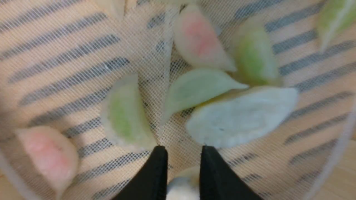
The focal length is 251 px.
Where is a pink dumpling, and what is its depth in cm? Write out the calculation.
Pixel: (199, 39)
Opposite edges: (181, 55), (217, 34)
Size in the image = sqrt((217 - 181)**2 + (55 - 34)**2) = 42 px
Physical size ~ 2.3 cm
Distance = focal length * physical size / size in the image = 251 * 2.3 / 42 = 13.7 cm
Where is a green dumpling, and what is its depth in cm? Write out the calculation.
Pixel: (124, 113)
Opposite edges: (114, 82), (134, 152)
Size in the image = sqrt((134 - 114)**2 + (152 - 82)**2) = 73 px
Physical size ~ 4.3 cm
Distance = focal length * physical size / size in the image = 251 * 4.3 / 73 = 14.8 cm
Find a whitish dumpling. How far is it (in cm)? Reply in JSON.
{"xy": [242, 116], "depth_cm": 14.3}
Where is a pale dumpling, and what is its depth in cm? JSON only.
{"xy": [182, 188], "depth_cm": 12.1}
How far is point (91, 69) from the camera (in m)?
0.146
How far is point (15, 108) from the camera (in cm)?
14.2
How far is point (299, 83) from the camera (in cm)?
15.4
